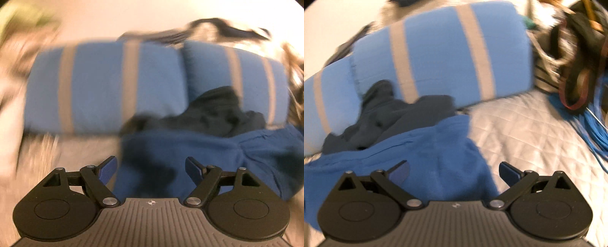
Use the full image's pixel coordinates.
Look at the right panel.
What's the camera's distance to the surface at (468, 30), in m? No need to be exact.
around 0.32 meters
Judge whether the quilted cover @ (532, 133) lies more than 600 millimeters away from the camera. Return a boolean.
false
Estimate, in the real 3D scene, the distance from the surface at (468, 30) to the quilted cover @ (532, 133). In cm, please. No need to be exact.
around 32 centimeters
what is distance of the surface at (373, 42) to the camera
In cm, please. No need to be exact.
around 32 centimeters
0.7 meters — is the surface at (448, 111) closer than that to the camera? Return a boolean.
true
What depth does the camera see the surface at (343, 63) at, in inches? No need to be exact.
around 14 inches
